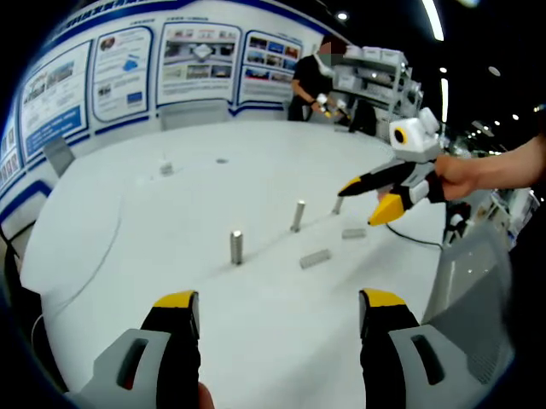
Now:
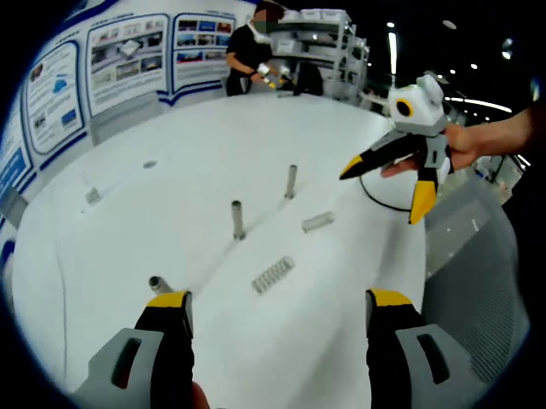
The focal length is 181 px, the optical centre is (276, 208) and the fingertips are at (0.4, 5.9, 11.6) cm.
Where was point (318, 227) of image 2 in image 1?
[354, 237]
